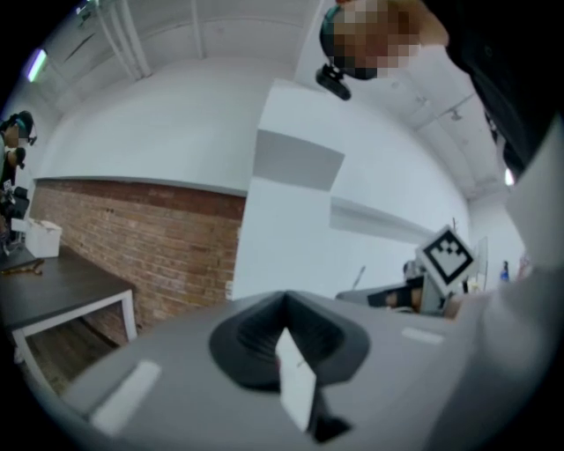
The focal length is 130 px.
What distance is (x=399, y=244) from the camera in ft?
3.12

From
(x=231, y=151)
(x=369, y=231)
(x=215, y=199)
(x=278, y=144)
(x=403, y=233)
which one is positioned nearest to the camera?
(x=278, y=144)

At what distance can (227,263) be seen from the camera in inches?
26.27

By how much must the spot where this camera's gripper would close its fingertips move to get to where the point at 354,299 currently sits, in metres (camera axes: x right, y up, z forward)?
(0.089, -0.046, 0.043)

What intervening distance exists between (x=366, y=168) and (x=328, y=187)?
44.5 cm

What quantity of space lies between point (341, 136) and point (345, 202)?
1.189 ft

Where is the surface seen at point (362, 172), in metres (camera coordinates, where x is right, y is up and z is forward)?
(0.535, 0.362, 0.775)

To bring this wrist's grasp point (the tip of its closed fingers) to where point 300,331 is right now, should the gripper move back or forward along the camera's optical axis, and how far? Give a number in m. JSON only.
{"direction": "back", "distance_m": 0.024}

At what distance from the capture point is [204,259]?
643 millimetres

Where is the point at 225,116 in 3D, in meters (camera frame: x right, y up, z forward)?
(-0.341, 0.657, 0.625)

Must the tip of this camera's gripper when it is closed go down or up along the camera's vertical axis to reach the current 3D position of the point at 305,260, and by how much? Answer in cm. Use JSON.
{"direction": "down", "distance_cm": 9.6}

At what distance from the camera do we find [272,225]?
55.7cm

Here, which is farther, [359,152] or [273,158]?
[359,152]

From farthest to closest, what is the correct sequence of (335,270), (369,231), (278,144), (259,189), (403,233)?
(403,233) → (369,231) → (335,270) → (259,189) → (278,144)

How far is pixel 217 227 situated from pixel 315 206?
51.9 centimetres

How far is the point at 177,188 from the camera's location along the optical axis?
64.5cm

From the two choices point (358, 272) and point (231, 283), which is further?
point (358, 272)

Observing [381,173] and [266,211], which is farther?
[381,173]

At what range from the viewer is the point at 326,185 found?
0.61m

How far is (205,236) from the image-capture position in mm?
659

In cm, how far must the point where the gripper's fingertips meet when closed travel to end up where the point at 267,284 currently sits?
46.0

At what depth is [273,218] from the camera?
56.2 centimetres

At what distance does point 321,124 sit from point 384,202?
0.67 meters

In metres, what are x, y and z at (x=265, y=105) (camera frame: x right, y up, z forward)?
(-0.074, 0.539, 0.468)

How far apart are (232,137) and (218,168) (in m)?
0.20

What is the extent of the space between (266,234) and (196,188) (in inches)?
18.10

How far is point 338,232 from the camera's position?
82.0 cm
